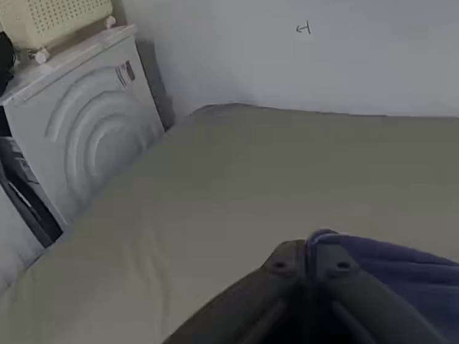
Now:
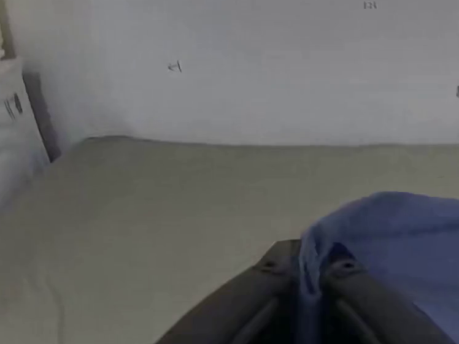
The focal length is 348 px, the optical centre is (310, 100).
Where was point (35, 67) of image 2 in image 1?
[149, 33]
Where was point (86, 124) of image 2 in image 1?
[205, 91]
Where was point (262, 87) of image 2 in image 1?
[400, 52]
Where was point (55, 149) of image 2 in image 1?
[170, 117]
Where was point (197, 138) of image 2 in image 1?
[325, 107]
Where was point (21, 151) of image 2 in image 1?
[134, 119]
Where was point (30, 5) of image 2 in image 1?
out of view
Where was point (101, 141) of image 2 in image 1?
[220, 110]
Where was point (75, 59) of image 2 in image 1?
[191, 24]
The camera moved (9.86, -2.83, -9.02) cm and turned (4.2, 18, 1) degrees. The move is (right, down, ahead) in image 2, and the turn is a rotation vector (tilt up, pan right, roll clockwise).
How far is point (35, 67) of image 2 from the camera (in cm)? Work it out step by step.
In image 1: (149, 33)
Lens distortion: too large to triangulate
Depth by eye ~ 110.2 cm
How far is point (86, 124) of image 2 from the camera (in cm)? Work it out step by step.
In image 1: (205, 91)
Lens distortion: too large to triangulate
Depth by eye ~ 120.0 cm
